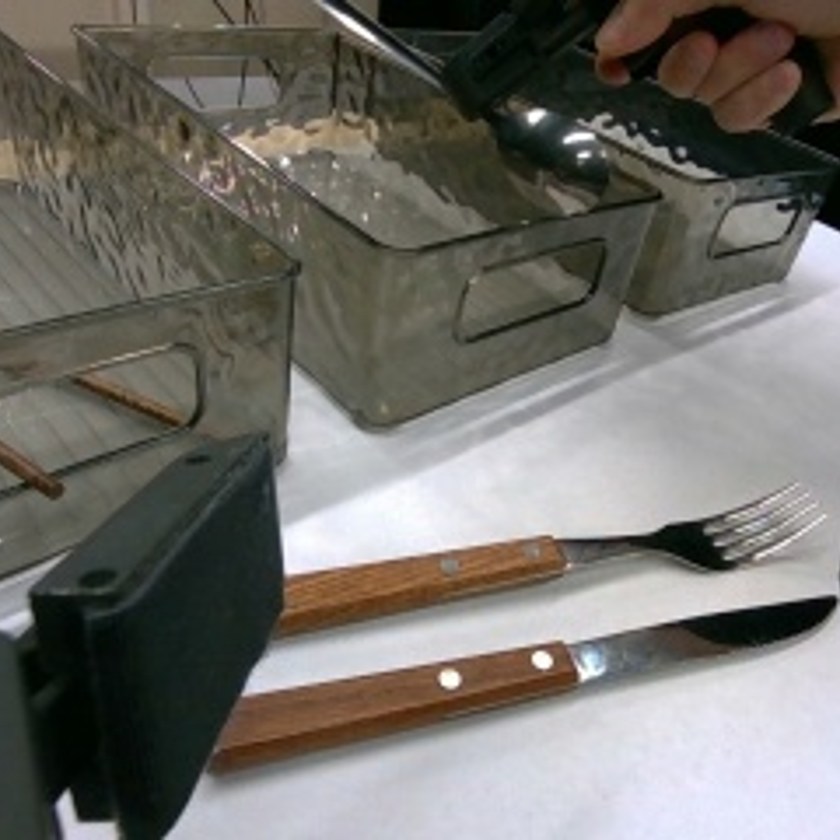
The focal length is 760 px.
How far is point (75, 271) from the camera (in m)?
0.33
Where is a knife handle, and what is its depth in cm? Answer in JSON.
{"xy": [295, 722], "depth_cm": 18.3}
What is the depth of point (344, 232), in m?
0.25
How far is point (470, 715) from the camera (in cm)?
20.3
